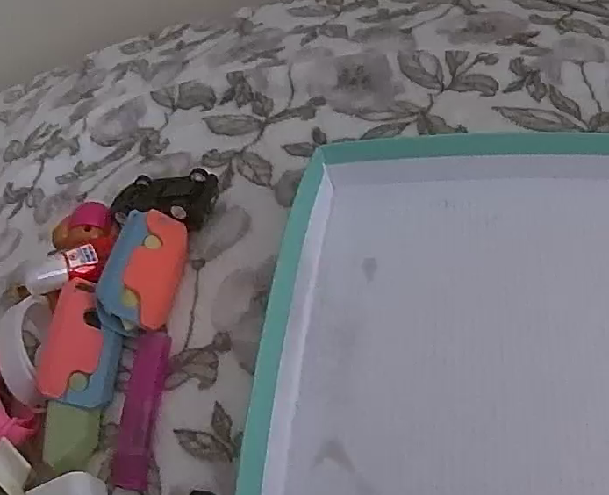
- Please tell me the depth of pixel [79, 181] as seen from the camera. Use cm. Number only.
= 41.8
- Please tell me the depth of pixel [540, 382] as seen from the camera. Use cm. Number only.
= 20.3
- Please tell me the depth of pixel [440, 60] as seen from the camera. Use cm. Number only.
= 37.1
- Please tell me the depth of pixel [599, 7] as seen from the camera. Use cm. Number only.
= 41.1
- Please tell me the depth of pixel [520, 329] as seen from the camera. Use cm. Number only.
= 22.2
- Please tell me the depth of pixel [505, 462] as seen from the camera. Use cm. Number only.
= 18.6
